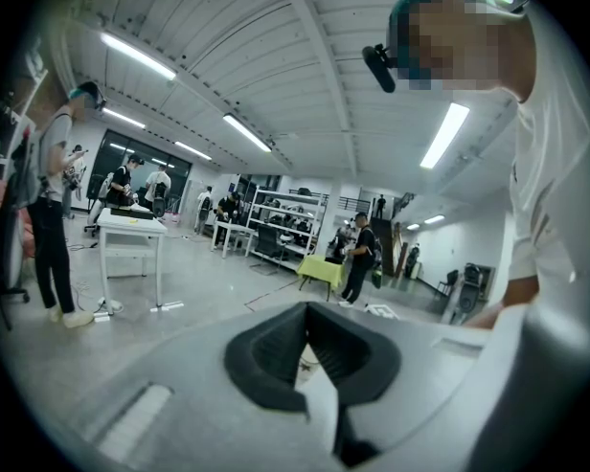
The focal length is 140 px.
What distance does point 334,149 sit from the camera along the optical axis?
2.844 metres

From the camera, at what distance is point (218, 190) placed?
5.259 meters

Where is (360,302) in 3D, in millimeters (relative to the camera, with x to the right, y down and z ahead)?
(1317, 1352, 2624)

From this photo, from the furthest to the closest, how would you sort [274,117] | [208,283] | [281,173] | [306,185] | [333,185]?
1. [306,185]
2. [281,173]
3. [333,185]
4. [274,117]
5. [208,283]

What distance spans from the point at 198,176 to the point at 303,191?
172.11 inches

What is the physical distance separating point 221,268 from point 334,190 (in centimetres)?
324.8

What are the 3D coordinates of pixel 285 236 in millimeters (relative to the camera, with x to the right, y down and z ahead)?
(-231, 1, 3659)

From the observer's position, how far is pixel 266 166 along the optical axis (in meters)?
4.591

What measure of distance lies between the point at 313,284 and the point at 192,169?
5947mm

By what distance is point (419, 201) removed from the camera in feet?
12.103

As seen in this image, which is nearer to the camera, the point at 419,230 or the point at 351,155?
the point at 351,155

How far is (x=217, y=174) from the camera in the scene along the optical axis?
5316mm

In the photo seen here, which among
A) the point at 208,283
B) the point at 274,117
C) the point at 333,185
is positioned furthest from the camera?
the point at 333,185

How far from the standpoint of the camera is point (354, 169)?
302.9 cm

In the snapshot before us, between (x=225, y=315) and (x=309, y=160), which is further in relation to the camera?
(x=309, y=160)

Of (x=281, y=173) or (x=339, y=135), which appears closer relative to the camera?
(x=339, y=135)

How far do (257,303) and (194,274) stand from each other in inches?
45.07

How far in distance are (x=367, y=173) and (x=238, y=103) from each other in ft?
10.737

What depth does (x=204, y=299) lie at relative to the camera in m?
1.561

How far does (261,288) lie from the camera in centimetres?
233.0

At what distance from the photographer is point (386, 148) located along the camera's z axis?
86.41 inches

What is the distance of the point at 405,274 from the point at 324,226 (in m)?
4.481

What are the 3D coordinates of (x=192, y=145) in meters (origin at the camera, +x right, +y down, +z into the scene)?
(-3.409, -2.982, 3.747)
